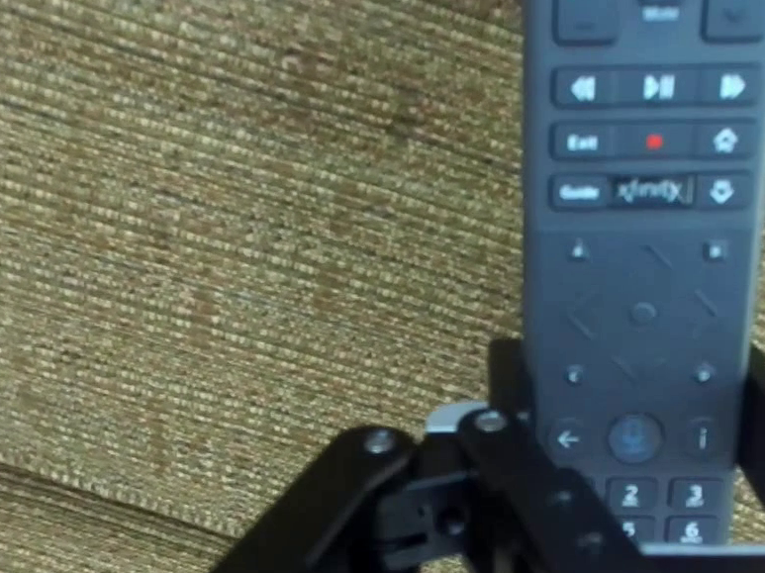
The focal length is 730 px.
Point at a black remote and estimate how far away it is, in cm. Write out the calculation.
Position in the image: (653, 28)
Opposite edges: (523, 247), (759, 248)
Apparent size = √((759 - 523)² + (248 - 247)²) = 236 px
Physical size ≈ 4.5 cm
Depth = focal length · physical size / apparent size = 730 · 4.5 / 236 = 13.9 cm
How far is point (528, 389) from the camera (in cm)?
14.1
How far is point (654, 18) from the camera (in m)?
0.126
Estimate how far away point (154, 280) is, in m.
0.191
